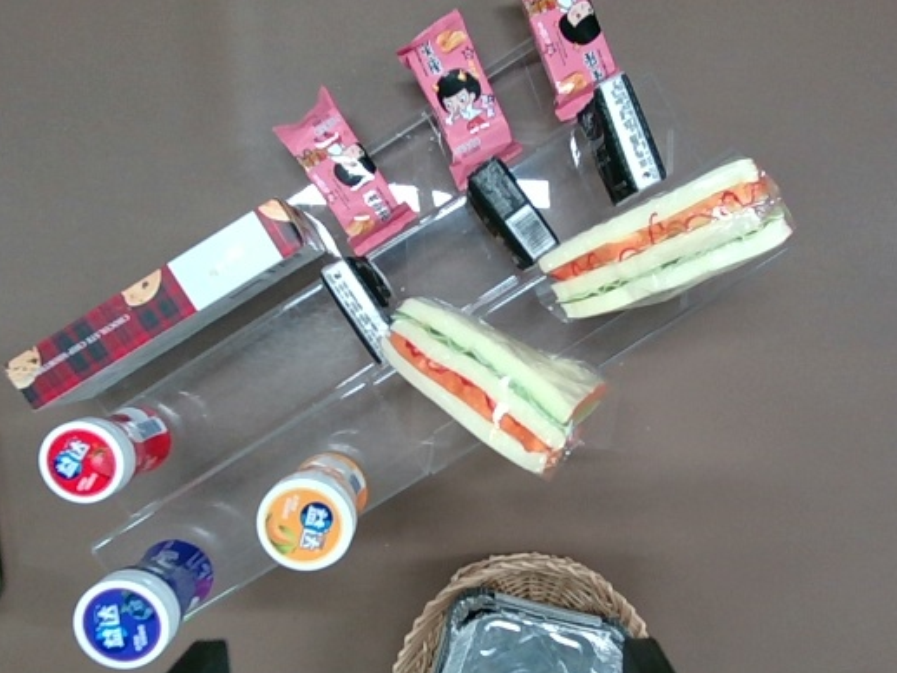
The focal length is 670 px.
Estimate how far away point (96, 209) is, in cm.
57.2
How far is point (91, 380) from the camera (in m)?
0.492
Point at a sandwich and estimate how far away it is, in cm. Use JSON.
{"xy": [519, 398], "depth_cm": 36.5}
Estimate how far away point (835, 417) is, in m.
0.611
